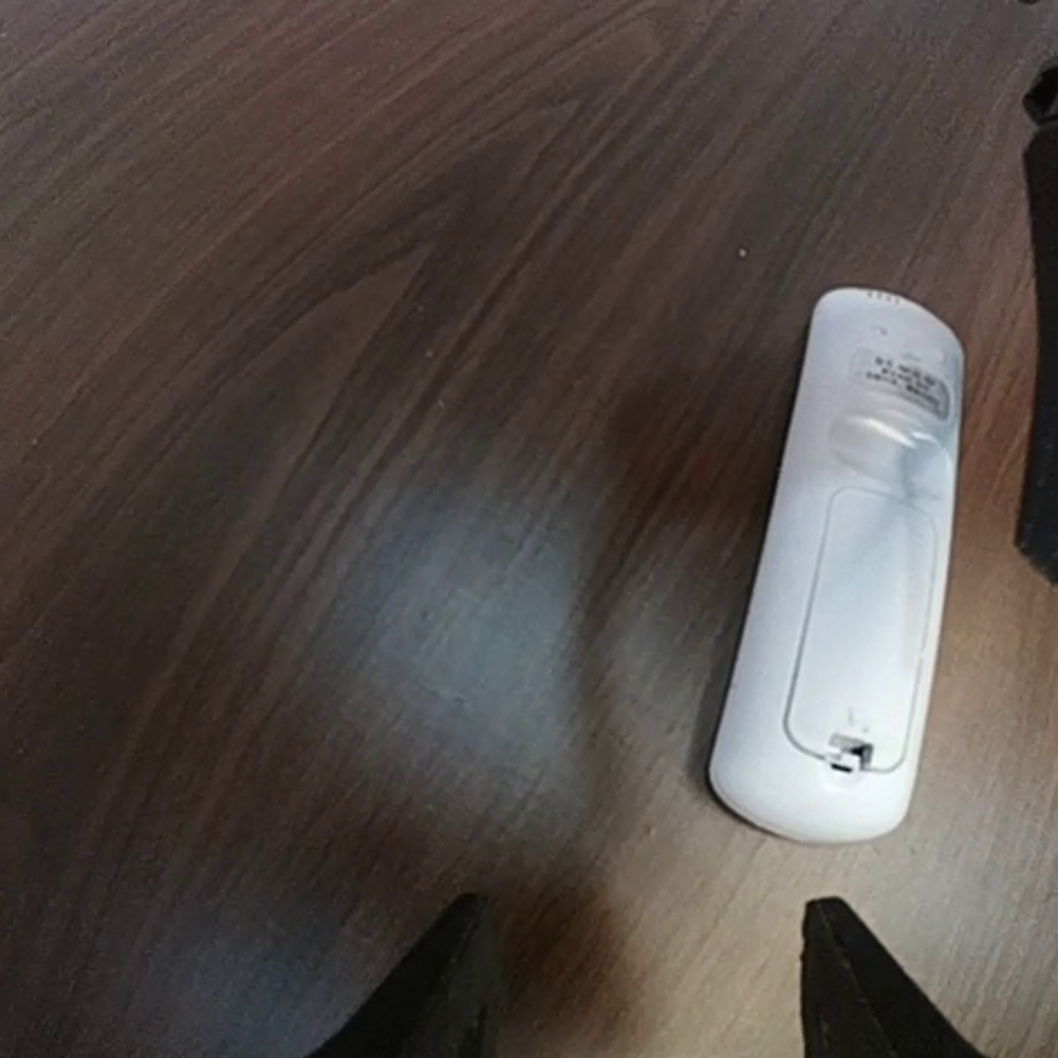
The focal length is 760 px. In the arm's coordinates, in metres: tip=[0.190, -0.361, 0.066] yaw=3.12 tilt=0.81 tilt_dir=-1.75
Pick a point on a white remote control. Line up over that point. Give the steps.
White remote control: pixel (826, 716)
Spot straight below the gripper: (604, 893)
Gap right in the picture ~ 0.041 m
Gap up in the picture ~ 0.036 m
Picture right, in the arm's axes = (cos(yaw), sin(yaw)) = (cos(3.12), sin(3.12)) = (-1.000, 0.022)
Picture up, in the arm's axes = (-sin(yaw), cos(yaw)) = (-0.022, -1.000)
Move = gap right * picture right + gap up * picture up = 0.041 * (-1.000, 0.022) + 0.036 * (-0.022, -1.000) = (-0.042, -0.035) m
Target = tip + move = (0.190, -0.361) + (-0.042, -0.035) = (0.148, -0.396) m
Length of the move = sqrt((-0.042)**2 + (-0.035)**2) = 0.055 m
Lined up before the move (within 0.02 m)? 0.055 >= 0.02, so no
